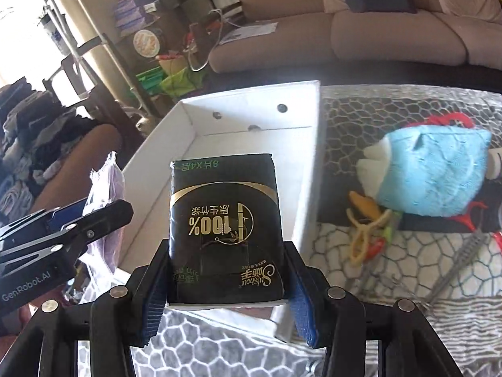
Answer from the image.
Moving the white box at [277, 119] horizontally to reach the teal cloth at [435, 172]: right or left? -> Right.
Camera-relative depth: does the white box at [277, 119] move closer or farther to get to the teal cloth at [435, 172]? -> Closer.
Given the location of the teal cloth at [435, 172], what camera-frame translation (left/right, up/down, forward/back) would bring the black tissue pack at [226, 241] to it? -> Right: 25.9 centimeters, then up: 3.4 centimeters, then forward: 12.1 centimeters.
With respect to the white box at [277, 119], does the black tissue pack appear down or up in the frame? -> Down.
